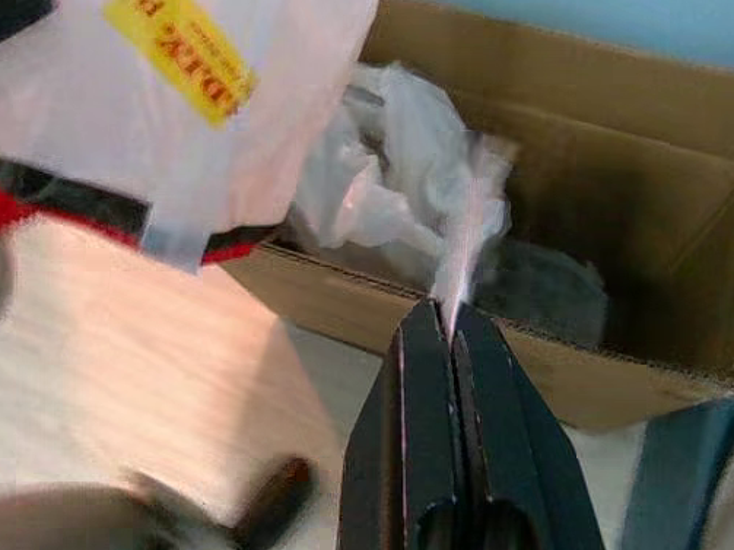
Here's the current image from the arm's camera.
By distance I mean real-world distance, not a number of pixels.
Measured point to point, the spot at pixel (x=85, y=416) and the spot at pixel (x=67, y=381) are 0.051 metres apart.
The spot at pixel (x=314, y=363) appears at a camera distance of 0.708 metres.
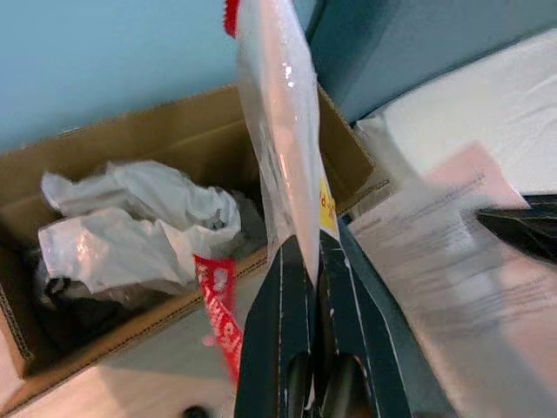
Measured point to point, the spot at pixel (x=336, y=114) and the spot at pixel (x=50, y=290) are 0.380 metres apart.
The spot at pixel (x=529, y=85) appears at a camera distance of 0.733 metres.
